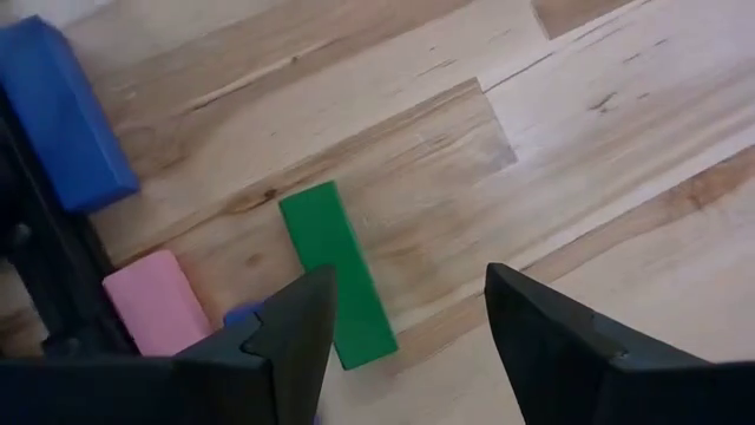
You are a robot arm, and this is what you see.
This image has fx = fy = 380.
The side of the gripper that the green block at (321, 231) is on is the left.
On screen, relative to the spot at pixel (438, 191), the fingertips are lower.
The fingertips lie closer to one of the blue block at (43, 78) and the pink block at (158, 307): the pink block.
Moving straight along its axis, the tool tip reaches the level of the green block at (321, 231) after 57 mm.
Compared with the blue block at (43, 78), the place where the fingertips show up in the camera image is lower.
